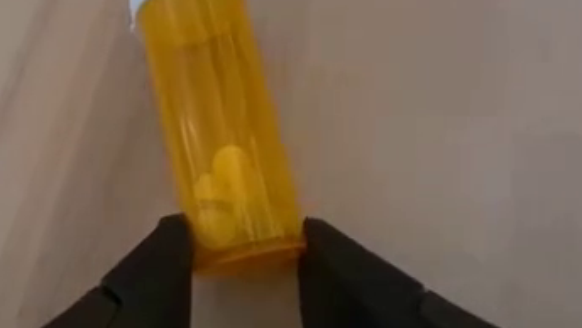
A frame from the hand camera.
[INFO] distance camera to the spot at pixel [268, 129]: 10.8 cm
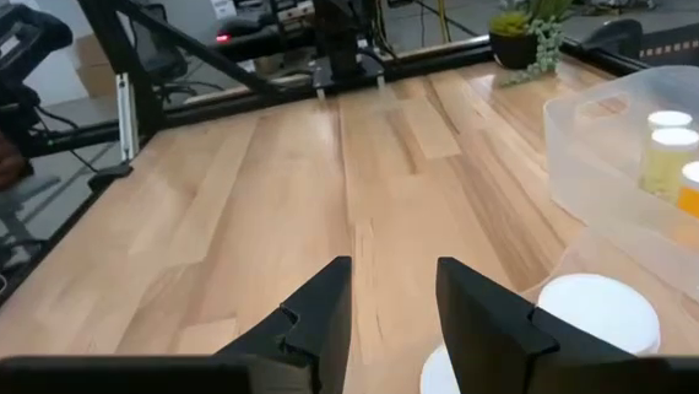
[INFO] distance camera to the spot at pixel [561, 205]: 33.3 cm
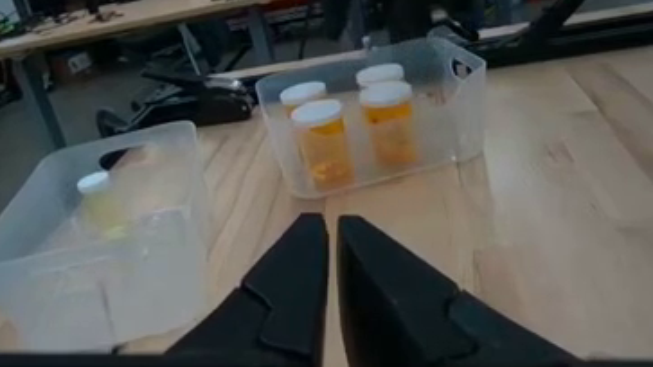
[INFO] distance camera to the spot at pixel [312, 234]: 9.5 cm
